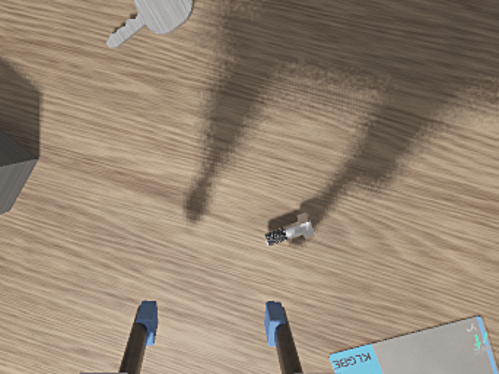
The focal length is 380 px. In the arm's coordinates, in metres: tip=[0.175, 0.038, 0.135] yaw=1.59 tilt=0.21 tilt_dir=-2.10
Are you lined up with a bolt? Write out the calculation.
Bolt: at (292, 231)
Spot straight below the gripper: (223, 278)
Gap right in the image ≈ 0.039 m
Gap up in the image ≈ 0.035 m
Image right, in the arm's axes = (cos(yaw), sin(yaw)) = (cos(1.59), sin(1.59)) = (-0.019, 1.000)
Image up, in the arm's axes = (-sin(yaw), cos(yaw)) = (-1.000, -0.019)
Move = gap right × image right + gap up × image up = 0.039 × (-0.019, 1.000) + 0.035 × (-1.000, -0.019) = (-0.036, 0.038) m
Goal = tip + move = (0.175, 0.038) + (-0.036, 0.038) = (0.139, 0.076) m
Distance to move = √((-0.036)² + 0.038²) = 0.052 m
Lined up (within 0.02 m)? 0.052 ≥ 0.02, so no
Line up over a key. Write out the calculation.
Key: at (158, 5)
Spot straight below the gripper: (223, 278)
Gap right in the image ≈ -0.033 m
Gap up in the image ≈ 0.144 m
Image right, in the arm's axes = (cos(yaw), sin(yaw)) = (cos(1.59), sin(1.59)) = (-0.019, 1.000)
Image up, in the arm's axes = (-sin(yaw), cos(yaw)) = (-1.000, -0.019)
Move = gap right × image right + gap up × image up = -0.033 × (-0.019, 1.000) + 0.144 × (-1.000, -0.019) = (-0.143, -0.036) m
Goal = tip + move = (0.175, 0.038) + (-0.143, -0.036) = (0.032, 0.002) m
Distance to move = √((-0.143)² + (-0.036)²) = 0.147 m
Lined up to begin with (within 0.02 m)? 0.147 ≥ 0.02, so no
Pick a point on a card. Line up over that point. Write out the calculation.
Card: at (420, 370)
Spot straight below the gripper: (223, 278)
Gap right in the image ≈ 0.119 m
Gap up in the image ≈ -0.049 m
Image right, in the arm's axes = (cos(yaw), sin(yaw)) = (cos(1.59), sin(1.59)) = (-0.019, 1.000)
Image up, in the arm's axes = (-sin(yaw), cos(yaw)) = (-1.000, -0.019)
Move = gap right × image right + gap up × image up = 0.119 × (-0.019, 1.000) + (-0.049) × (-1.000, -0.019) = (0.047, 0.120) m
Goal = tip + move = (0.175, 0.038) + (0.047, 0.120) = (0.222, 0.158) m
Distance to move = √(0.047² + 0.120²) = 0.129 m
Lined up to begin with (within 0.02 m)? 0.129 ≥ 0.02, so no
